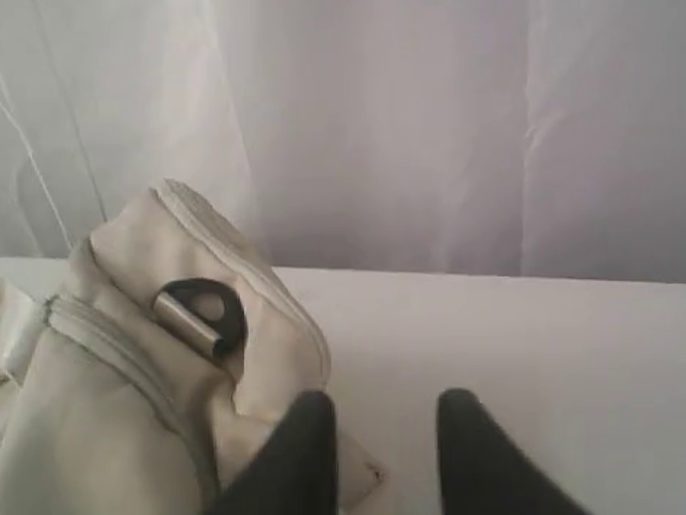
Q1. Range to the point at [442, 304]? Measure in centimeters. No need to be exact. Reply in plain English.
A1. It's 57cm away.

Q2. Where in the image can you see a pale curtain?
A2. [491, 99]

